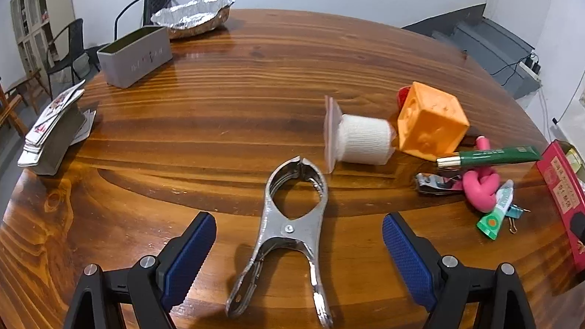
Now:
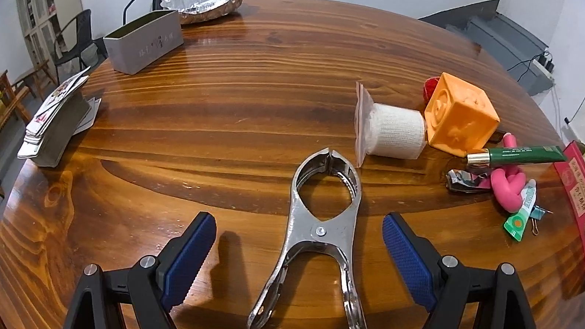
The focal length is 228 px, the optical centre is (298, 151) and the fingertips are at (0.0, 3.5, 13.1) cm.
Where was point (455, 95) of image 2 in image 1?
[424, 102]
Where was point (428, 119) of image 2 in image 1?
[400, 127]
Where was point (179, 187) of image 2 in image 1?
[168, 193]
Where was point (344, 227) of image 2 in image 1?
[310, 226]
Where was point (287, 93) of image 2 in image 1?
[267, 106]
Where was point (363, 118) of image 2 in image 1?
[332, 128]
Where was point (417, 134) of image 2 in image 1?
[383, 141]
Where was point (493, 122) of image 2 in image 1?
[462, 126]
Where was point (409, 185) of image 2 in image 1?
[379, 188]
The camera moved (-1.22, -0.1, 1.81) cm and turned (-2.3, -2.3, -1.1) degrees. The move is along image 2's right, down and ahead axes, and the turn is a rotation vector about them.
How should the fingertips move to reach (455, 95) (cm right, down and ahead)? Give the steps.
In image 1: (424, 102)
Lens distortion: too large to triangulate
Depth: about 15.3 cm
Right of the camera: about 13.1 cm
Down from the camera: about -4.7 cm
From the fingertips = (right, down, depth) - fingertips = (13.1, -4.7, 15.3) - (0.0, 3.5, 13.1) = (13.1, -8.2, 2.2) cm
Between the fingers? no
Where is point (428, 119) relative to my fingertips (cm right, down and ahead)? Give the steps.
In image 1: (400, 127)
Lens distortion: too large to triangulate
Depth: about 20.0 cm
Right of the camera: about 12.9 cm
Down from the camera: about -3.2 cm
From the fingertips = (right, down, depth) - fingertips = (12.9, -3.2, 20.0) - (0.0, 3.5, 13.1) = (12.9, -6.7, 6.9) cm
Between the fingers? no
